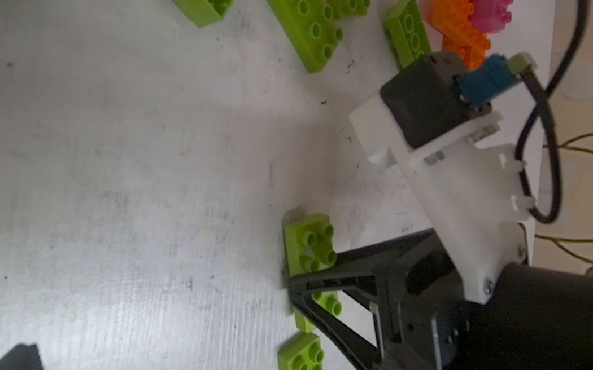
For the pink brick @ (491,7) versus point (67,123), closer to the camera is point (67,123).
The pink brick @ (491,7) and point (67,123) sit about 36.3 cm from each other.
Relative to the camera, point (131,53) sits at a depth of 15.5 cm.
Between point (498,14) and point (499,346), the more distant from the lens is point (498,14).
Seen from the camera, point (299,65) lies at a depth of 24.0 cm.
The vector from point (498,14) to point (274,280) has a length of 29.9 cm.
Point (274,280) has a depth from the camera of 24.3 cm.
Relative to the camera, point (470,114) sits at a depth of 18.3 cm.
